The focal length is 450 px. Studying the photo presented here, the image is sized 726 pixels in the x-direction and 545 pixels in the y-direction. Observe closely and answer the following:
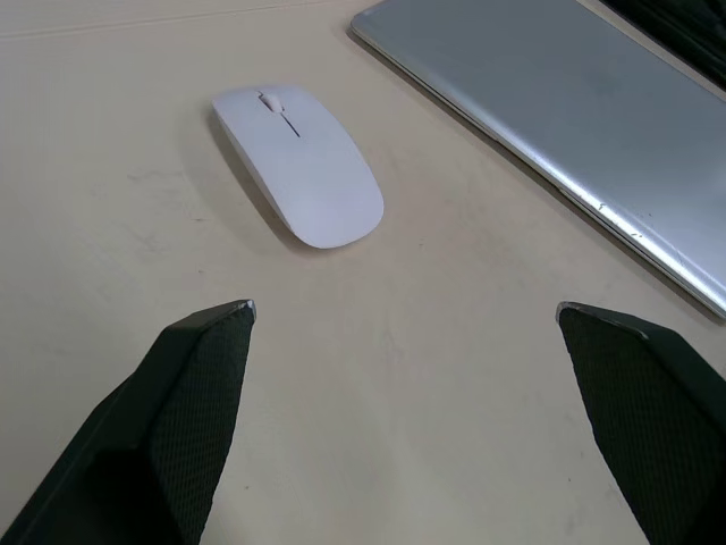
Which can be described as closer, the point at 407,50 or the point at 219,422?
the point at 219,422

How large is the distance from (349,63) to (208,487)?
0.271 metres

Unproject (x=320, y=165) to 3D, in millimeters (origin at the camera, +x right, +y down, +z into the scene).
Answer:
(-20, -48, 211)

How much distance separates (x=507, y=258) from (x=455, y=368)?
7.3 centimetres

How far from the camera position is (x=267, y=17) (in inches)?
11.34

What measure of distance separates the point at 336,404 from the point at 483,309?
0.274 feet

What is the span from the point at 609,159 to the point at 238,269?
0.231 meters

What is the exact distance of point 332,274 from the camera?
199 mm

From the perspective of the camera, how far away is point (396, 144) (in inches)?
10.02

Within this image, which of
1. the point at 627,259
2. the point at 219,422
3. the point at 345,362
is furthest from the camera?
the point at 627,259

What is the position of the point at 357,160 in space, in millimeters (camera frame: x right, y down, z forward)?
(-2, -52, 219)

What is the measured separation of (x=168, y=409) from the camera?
0.061 metres

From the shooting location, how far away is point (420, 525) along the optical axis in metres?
0.150

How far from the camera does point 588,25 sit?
390mm

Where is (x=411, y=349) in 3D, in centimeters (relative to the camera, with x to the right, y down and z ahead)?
(2.0, 3.4, 18.6)

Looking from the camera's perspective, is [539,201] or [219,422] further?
[539,201]

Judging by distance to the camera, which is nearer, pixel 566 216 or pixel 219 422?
pixel 219 422

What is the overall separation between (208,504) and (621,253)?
9.97 inches

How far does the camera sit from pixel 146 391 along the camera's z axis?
62 millimetres

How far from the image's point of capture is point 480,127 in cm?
27.6

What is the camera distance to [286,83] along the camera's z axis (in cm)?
26.2

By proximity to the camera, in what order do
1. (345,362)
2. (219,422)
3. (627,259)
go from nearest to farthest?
(219,422), (345,362), (627,259)

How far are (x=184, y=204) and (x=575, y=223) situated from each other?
0.688ft
